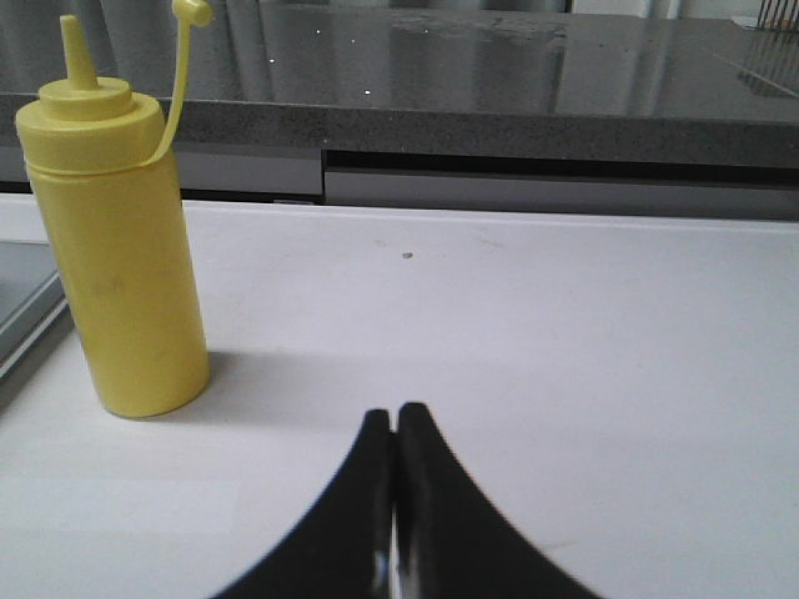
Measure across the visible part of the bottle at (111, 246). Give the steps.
Real size ~ 17.5 cm
Endpoints: (111, 412), (113, 79)
Size in the image = sqrt((113 - 111)**2 + (412 - 79)**2) = 333 px
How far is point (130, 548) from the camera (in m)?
0.274
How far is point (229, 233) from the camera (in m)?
0.530
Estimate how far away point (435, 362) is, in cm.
39.0
